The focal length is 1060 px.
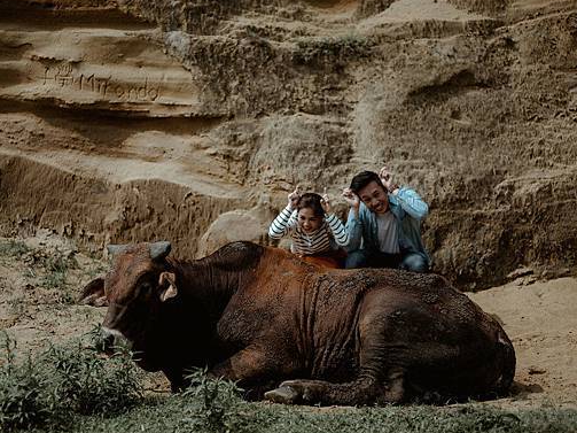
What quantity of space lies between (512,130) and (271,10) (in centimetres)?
321

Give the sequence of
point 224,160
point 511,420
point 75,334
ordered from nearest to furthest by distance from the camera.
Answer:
point 511,420, point 75,334, point 224,160

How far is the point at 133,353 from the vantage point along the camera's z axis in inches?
313

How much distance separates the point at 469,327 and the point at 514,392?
692 mm

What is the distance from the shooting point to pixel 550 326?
10.7 m

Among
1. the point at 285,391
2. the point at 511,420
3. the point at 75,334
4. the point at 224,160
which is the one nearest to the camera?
the point at 511,420

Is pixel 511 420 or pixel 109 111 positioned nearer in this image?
pixel 511 420

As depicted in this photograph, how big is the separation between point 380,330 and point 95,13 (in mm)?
5786

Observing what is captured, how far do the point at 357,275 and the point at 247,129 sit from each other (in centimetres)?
346

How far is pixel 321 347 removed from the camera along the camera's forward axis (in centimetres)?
889

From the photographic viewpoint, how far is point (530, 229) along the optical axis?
467 inches

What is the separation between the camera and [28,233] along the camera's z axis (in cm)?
1184

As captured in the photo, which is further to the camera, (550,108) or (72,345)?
(550,108)

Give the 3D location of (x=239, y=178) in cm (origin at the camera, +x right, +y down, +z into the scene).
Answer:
(-56, -43, 1195)

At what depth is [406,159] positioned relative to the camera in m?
12.0

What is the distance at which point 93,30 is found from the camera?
12.3 meters

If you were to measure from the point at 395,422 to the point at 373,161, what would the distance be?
5.21 meters

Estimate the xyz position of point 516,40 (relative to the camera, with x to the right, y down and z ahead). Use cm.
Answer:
(273, -210, 1270)

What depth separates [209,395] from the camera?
7177mm

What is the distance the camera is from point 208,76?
39.8ft

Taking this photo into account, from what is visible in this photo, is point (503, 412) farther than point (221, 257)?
No

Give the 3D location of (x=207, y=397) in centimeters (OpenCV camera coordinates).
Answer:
(-55, 122, 713)

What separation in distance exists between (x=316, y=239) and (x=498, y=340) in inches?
79.9
